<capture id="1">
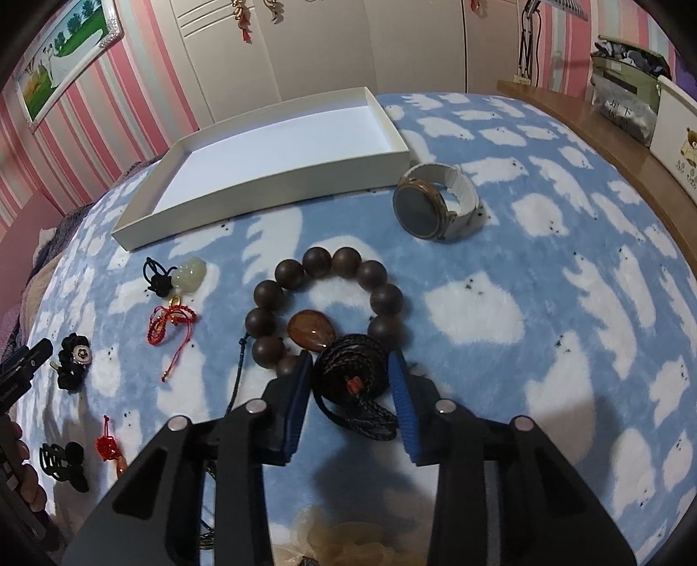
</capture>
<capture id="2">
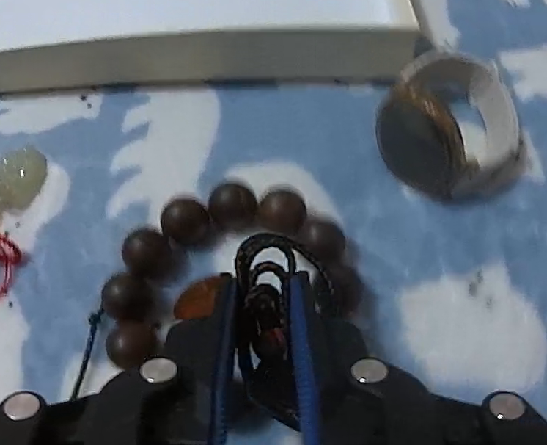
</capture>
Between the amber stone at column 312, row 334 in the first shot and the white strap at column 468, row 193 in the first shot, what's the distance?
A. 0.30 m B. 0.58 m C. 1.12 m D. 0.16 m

D

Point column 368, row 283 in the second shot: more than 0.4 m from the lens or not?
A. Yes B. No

B

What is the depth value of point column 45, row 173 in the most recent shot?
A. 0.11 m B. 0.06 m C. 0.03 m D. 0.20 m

D

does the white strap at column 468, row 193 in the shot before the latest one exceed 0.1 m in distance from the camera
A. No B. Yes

B

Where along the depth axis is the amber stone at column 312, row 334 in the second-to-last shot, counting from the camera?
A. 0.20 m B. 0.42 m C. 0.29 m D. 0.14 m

D

